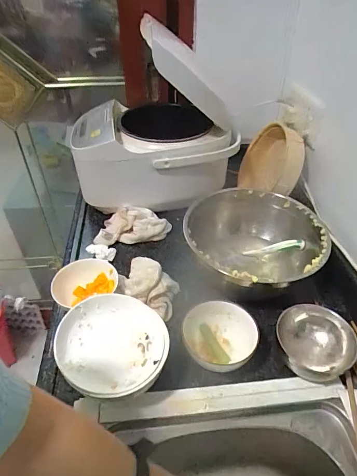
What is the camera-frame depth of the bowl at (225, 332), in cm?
53.7
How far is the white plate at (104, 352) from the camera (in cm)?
48.4
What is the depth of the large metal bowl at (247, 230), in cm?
64.3
